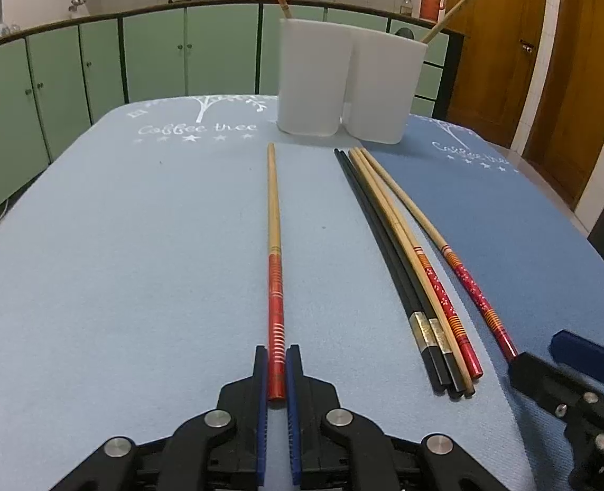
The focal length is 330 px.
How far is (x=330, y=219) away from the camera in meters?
0.210

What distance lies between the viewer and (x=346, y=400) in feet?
0.382

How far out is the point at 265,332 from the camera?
0.138m

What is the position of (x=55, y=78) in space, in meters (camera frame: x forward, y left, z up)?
(1.106, 1.192, 0.877)

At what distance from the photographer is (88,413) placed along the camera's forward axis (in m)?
0.094

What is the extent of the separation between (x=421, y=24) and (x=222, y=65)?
1.227 meters

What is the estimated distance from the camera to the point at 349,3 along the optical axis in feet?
6.012

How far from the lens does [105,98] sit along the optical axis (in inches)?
63.63

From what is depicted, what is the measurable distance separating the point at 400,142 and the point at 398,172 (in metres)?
0.088

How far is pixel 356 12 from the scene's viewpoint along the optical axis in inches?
58.42

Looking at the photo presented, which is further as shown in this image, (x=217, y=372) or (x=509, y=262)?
(x=509, y=262)

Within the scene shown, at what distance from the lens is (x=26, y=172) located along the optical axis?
3.527 feet

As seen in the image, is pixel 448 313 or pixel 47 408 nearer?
pixel 47 408

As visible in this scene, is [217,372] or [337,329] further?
[337,329]

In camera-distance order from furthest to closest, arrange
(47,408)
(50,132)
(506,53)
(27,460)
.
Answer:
(506,53) > (50,132) > (47,408) > (27,460)

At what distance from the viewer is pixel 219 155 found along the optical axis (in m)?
0.271

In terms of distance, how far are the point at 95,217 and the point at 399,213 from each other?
8.34 inches

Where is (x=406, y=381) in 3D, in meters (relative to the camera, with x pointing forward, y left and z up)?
(0.126, -0.046, -0.057)

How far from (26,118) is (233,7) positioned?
4.195 feet

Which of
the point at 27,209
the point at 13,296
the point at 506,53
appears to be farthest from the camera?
the point at 506,53

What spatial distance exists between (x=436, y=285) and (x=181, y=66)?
2132mm

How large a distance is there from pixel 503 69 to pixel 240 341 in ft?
9.570

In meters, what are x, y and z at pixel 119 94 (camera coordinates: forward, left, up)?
(1.767, 1.202, 1.052)
